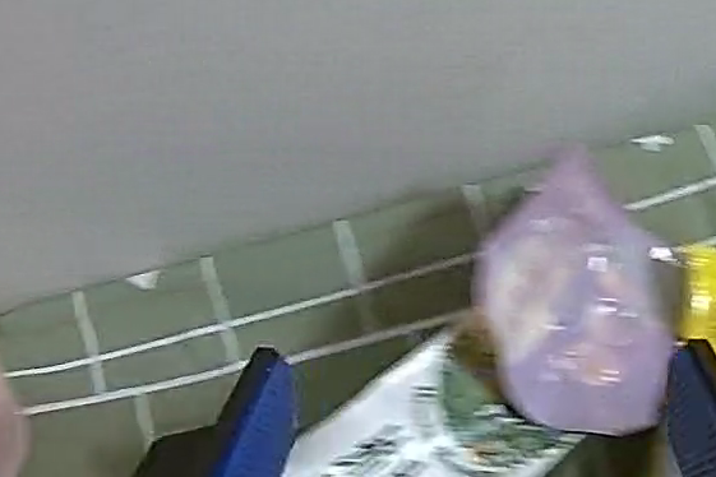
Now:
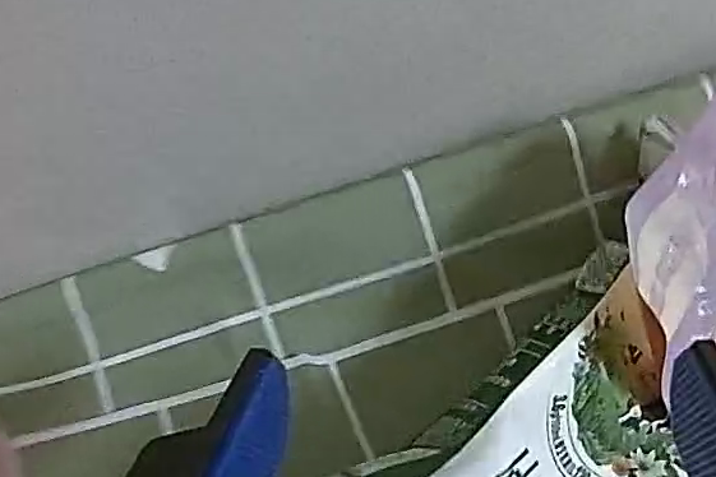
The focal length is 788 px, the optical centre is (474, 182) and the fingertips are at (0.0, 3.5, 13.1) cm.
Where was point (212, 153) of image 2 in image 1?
[185, 200]
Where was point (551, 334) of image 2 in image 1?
[425, 340]
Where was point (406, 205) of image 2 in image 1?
[338, 248]
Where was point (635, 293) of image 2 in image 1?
[488, 313]
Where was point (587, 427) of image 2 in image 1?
[452, 415]
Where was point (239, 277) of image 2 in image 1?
[207, 298]
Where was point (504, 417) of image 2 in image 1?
[377, 398]
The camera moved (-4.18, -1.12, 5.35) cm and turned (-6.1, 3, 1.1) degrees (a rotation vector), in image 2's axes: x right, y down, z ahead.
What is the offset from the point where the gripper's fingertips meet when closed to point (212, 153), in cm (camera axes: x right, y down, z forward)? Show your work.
In image 1: (185, 200)
Lens distortion: too large to triangulate
Depth ~ 18.5 cm
Right of the camera ~ -6.4 cm
Down from the camera ~ -0.7 cm
Offset = (right, down, depth) - fingertips = (-6.4, -0.7, 18.5) - (0.0, 3.5, 13.1) = (-6.4, -4.2, 5.4) cm
If I closed now, would that point be between the fingertips? no
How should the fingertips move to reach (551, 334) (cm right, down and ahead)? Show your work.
In image 1: (425, 340)
Lens distortion: small
Without the rotation = (425, 340) rotated by (6.1, -3, -1.1) degrees = (387, 256)
Parallax in x = 387 - 551 = -164 px
Pixels from centre = 387 - 474 = -87 px
Depth = (focal length * move right - pixels from centre * move ahead) / parallax = (788 * (-4.18) - (-87) * 5.35) / (-164) = (-3293.84 - (-465.45)) / (-164) = -2828.39 / (-164) = 17.2 cm
Right of the camera = (x - centre x) * depth / focal length = (551 - 474) * 17.2 / 788 = 1.7 cm
Down from the camera = (y - centre y) * depth / focal length = (334 - 182) * 17.2 / 788 = 3.3 cm
Offset = (right, down, depth) - fingertips = (1.7, 3.3, 17.2) - (0.0, 3.5, 13.1) = (1.7, -0.2, 4.1) cm
If I closed now, would that point be between the fingertips? no
